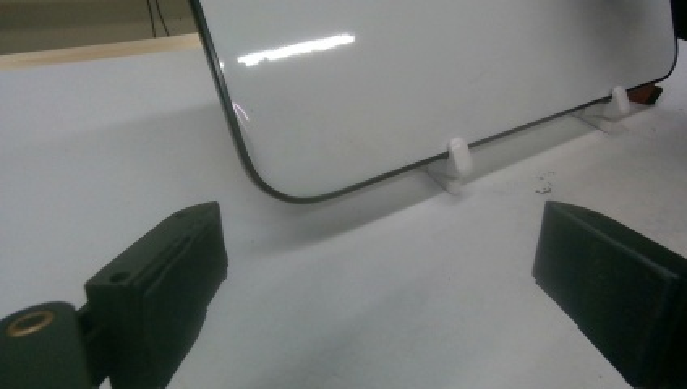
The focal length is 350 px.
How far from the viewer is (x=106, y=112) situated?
260mm

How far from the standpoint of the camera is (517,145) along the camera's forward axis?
0.872ft

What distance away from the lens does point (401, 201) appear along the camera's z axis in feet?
0.709

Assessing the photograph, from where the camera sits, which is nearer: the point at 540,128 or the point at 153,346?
the point at 153,346

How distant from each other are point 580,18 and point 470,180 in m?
0.153

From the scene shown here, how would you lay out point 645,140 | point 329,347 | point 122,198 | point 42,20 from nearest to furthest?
point 329,347
point 122,198
point 645,140
point 42,20

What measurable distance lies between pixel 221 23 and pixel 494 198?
18.2cm

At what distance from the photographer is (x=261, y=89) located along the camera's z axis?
0.535 feet

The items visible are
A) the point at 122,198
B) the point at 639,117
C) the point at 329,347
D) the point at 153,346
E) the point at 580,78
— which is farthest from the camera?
the point at 639,117

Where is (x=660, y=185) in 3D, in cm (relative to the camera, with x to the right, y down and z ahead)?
(22.0, -0.6, 24.2)

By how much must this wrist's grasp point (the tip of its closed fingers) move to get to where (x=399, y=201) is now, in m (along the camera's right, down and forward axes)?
(0.025, -0.003, 0.102)

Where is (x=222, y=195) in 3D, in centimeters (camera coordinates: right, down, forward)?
(-7.2, 0.0, 21.0)

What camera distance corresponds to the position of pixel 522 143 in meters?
0.267

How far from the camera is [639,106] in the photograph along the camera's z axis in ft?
1.060

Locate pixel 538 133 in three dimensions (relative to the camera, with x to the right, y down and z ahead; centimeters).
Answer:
(15.5, -4.9, 27.9)

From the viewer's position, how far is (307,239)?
7.56 inches

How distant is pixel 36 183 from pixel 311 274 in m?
0.175

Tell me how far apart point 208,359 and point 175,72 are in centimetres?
25.6

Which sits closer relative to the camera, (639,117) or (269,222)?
(269,222)

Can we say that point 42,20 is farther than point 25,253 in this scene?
Yes

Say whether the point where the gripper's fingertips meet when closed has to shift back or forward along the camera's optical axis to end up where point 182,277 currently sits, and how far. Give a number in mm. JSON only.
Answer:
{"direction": "back", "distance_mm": 43}

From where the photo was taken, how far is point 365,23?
18.4cm

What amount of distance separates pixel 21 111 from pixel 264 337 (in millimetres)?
255

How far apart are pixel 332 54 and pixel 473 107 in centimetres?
9.5

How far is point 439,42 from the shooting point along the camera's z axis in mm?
204

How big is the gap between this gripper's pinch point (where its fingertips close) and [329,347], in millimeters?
72

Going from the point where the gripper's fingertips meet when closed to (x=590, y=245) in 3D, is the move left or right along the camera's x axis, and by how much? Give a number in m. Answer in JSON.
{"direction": "right", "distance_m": 0.044}
